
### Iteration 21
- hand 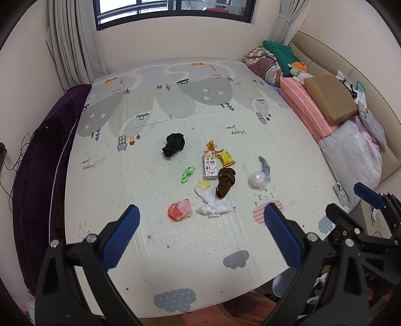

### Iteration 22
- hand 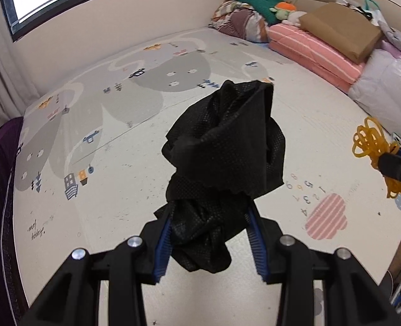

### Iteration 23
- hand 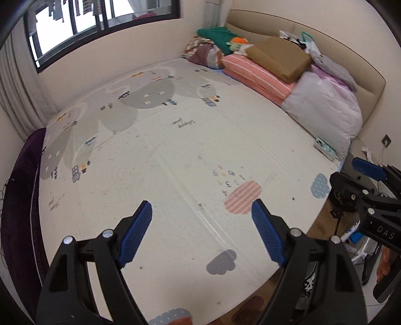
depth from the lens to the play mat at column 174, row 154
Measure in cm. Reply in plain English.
The depth of the play mat at column 174, row 154 is 62.6 centimetres.
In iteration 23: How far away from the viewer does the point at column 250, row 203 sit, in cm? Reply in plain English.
The camera is separated from the point at column 250, row 203 by 51.5 centimetres.
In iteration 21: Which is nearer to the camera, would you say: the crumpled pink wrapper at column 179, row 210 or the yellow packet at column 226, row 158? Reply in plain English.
Comparing the crumpled pink wrapper at column 179, row 210 with the yellow packet at column 226, row 158, the nearer to the camera is the crumpled pink wrapper.
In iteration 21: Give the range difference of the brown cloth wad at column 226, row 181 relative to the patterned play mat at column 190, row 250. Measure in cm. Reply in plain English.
Seen from the camera, the brown cloth wad at column 226, row 181 lies further off than the patterned play mat at column 190, row 250 by about 9.5 centimetres.
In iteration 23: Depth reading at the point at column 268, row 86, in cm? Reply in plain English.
The depth of the point at column 268, row 86 is 82.9 centimetres.
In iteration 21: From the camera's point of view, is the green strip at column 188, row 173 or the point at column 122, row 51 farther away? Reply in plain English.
From the camera's viewpoint, the farther of the point at column 122, row 51 and the green strip at column 188, row 173 is the point at column 122, row 51.
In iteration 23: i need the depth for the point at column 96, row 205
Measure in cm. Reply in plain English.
The distance from the camera to the point at column 96, row 205 is 48.4 centimetres.
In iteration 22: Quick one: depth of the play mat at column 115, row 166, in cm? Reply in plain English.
The depth of the play mat at column 115, row 166 is 55.3 centimetres.
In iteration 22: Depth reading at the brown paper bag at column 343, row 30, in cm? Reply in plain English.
The distance between the lens and the brown paper bag at column 343, row 30 is 57.5 centimetres.
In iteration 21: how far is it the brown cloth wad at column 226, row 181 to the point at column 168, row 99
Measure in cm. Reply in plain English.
Measured point to point, the brown cloth wad at column 226, row 181 and the point at column 168, row 99 are 63.0 centimetres apart.
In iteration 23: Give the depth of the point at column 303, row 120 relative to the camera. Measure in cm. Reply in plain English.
The estimated depth of the point at column 303, row 120 from the camera is 71.7 centimetres.
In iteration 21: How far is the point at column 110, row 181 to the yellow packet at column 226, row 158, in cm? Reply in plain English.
The direct distance between the point at column 110, row 181 and the yellow packet at column 226, row 158 works out to 53.0 centimetres.
